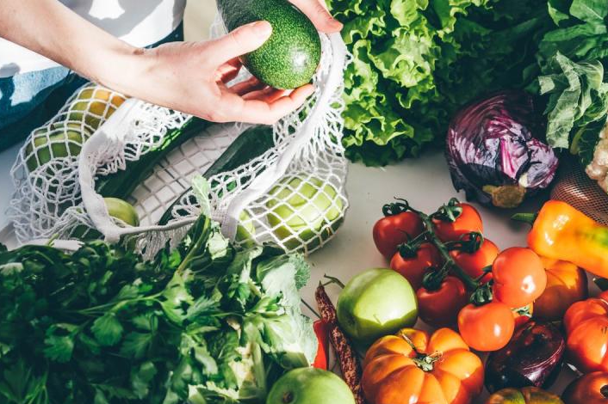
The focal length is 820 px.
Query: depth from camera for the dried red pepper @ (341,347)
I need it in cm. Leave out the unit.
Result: 71.4
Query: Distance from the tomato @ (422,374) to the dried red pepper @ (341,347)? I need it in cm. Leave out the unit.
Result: 8.3
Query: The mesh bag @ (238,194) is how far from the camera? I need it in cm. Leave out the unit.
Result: 71.7
